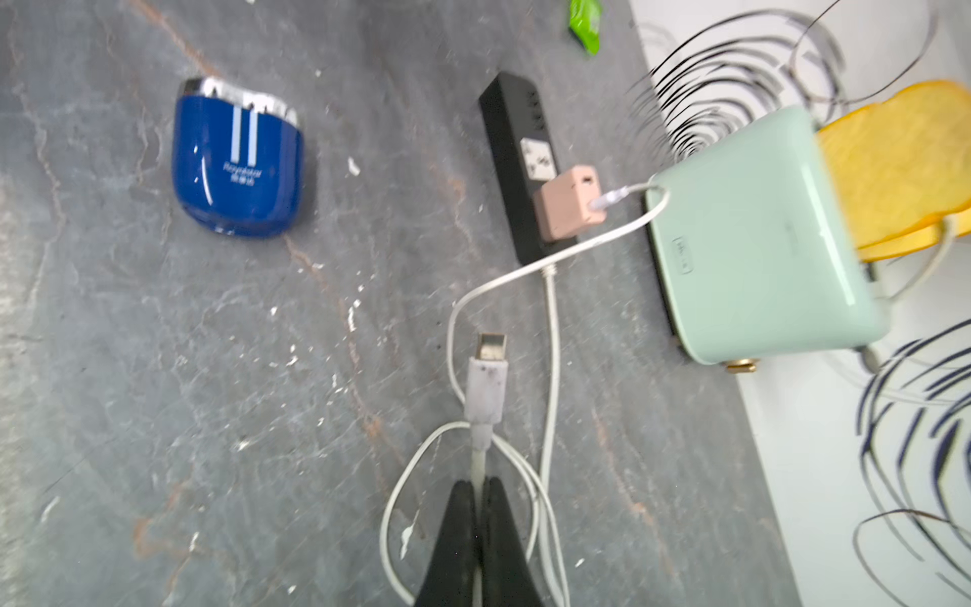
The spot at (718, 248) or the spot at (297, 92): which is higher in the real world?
The spot at (718, 248)

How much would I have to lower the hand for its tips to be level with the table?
12.4 cm

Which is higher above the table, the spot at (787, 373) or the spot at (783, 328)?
The spot at (783, 328)

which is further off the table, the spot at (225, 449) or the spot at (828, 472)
The spot at (828, 472)

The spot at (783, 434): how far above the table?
2.1 cm

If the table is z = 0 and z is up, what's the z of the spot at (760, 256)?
10.9 cm

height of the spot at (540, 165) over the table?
2.9 cm

